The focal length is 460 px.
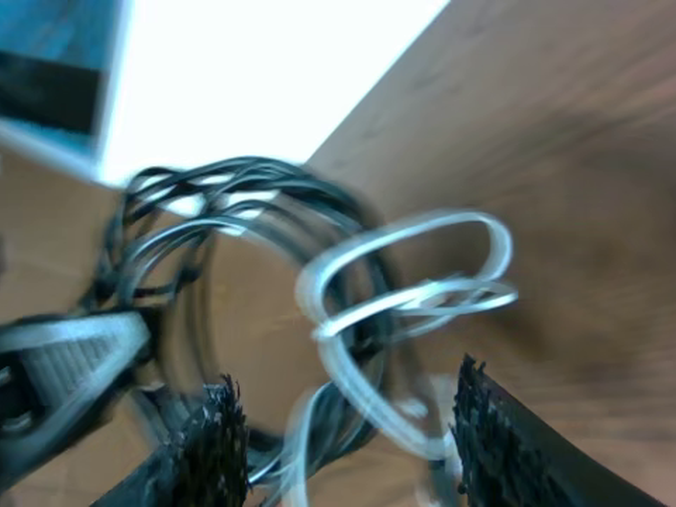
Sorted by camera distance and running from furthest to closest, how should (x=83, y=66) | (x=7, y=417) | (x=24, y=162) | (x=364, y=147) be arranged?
(x=24, y=162), (x=83, y=66), (x=364, y=147), (x=7, y=417)

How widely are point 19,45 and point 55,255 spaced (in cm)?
40.5

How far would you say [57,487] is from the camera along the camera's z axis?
79.1 cm

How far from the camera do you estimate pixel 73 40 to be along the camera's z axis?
0.808 meters

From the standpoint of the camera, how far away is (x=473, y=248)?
34.8 centimetres

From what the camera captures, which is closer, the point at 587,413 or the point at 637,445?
the point at 637,445

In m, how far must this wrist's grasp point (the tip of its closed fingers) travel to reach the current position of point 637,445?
0.181

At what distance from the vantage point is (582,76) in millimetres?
315

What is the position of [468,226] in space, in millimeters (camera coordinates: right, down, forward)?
(103, -22, 364)

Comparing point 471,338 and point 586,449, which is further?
point 471,338

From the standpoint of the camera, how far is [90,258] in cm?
95.5

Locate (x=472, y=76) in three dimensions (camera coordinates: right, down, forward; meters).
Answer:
(0.130, -0.171, 0.440)

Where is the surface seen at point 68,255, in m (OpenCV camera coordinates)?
(-0.558, 0.004, 0.934)

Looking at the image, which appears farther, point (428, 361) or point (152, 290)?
point (428, 361)

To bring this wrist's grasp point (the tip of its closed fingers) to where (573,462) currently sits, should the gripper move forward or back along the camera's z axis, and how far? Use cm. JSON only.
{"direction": "back", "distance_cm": 3.6}

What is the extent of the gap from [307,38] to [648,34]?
45.3 centimetres

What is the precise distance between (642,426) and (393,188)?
1.105 feet

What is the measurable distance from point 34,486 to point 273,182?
882 millimetres

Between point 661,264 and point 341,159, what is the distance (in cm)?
49.2

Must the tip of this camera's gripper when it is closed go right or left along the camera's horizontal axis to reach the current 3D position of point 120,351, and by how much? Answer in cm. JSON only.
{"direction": "left", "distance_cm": 9.1}

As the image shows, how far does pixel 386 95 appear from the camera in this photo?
0.610 meters

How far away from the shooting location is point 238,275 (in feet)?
3.058

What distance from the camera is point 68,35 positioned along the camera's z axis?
31.64 inches

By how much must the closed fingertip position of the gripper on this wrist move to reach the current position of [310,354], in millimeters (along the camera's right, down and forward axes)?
(-31, 81, 431)

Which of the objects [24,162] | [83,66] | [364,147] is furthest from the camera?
[24,162]

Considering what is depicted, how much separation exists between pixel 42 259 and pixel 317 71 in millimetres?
671

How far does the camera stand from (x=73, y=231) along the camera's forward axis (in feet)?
3.132
